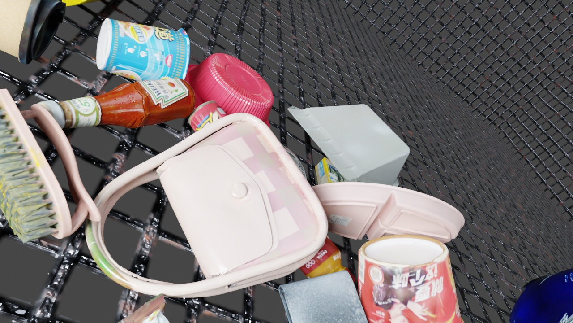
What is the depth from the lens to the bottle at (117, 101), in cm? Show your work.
Opposite edges: (54, 119), (194, 94)
True size across the view: about 17.7 cm
Size in the image = sqrt((194 - 54)^2 + (119 - 94)^2) = 142 px
Focal length: about 410 px
Distance from the camera = focal length * true size / size in the image = 410 * 17.7 / 142 = 51.1 cm
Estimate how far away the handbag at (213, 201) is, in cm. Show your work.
Opposite edges: (107, 276), (298, 167)
True size across the view: about 23.7 cm
Size in the image = sqrt((298 - 107)^2 + (276 - 167)^2) = 220 px
Distance from the camera = focal length * true size / size in the image = 410 * 23.7 / 220 = 44.2 cm
